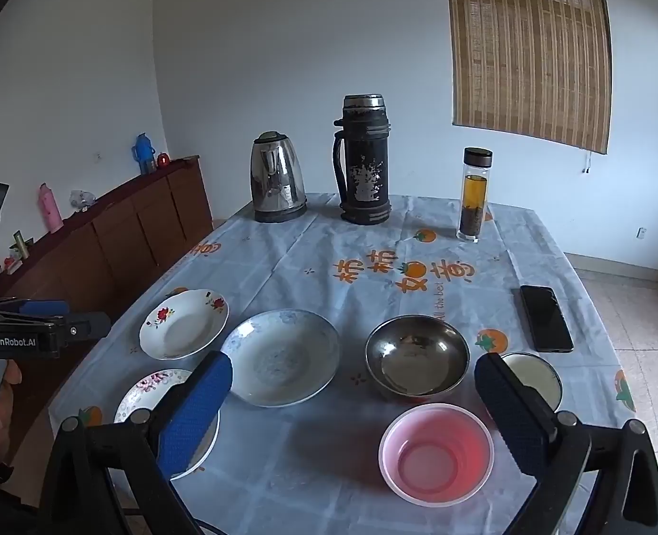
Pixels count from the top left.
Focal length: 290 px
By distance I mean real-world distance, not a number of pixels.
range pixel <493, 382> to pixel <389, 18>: 2094 mm
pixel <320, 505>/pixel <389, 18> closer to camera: pixel <320, 505>
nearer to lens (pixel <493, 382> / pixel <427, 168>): pixel <493, 382>
